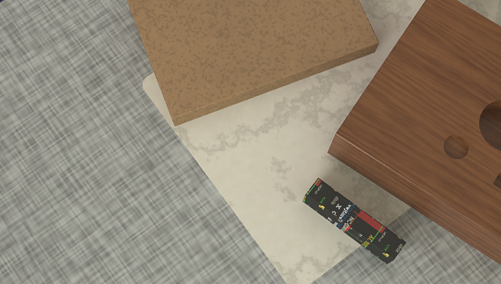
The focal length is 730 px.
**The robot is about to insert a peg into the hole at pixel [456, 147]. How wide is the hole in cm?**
Around 2 centimetres

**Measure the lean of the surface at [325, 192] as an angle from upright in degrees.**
Around 90°

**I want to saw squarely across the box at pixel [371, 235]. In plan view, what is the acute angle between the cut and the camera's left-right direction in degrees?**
Around 55°

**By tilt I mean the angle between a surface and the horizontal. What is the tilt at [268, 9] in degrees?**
Around 0°

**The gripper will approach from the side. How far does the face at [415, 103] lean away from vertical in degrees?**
Around 90°

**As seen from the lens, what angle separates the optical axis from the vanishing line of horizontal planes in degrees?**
Around 74°

